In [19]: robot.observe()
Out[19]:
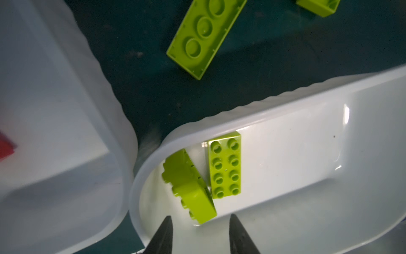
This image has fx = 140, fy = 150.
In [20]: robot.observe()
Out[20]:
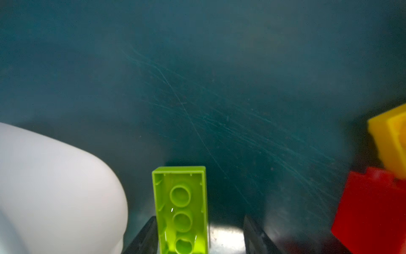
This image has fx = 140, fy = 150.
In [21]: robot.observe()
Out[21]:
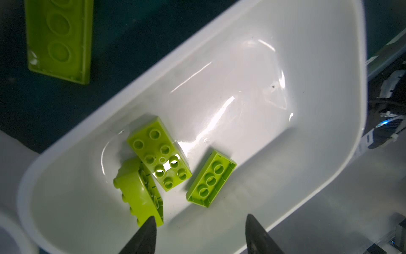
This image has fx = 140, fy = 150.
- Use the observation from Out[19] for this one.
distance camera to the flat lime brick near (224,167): 14 centimeters.
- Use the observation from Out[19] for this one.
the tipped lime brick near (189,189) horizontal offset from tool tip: 1 centimeter left.
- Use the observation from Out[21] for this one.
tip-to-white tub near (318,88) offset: 11 centimeters right, 7 centimeters up, 7 centimeters forward.
